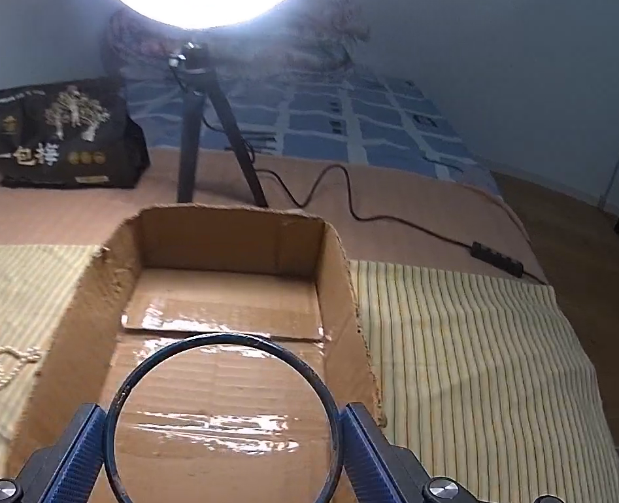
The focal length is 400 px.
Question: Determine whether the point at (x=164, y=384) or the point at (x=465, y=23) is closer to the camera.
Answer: The point at (x=164, y=384)

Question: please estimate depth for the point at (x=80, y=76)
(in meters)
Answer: 0.920 meters

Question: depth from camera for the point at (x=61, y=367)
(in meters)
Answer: 0.188 meters

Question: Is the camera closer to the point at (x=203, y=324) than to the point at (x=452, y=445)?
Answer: No

